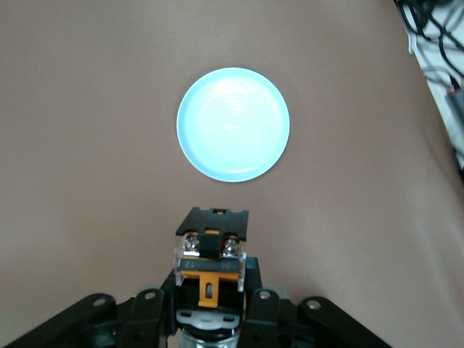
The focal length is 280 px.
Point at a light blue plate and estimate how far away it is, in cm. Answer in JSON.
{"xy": [234, 121], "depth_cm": 47.6}
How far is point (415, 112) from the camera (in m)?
0.472
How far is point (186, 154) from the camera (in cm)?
46.9
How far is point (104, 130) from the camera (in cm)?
48.5
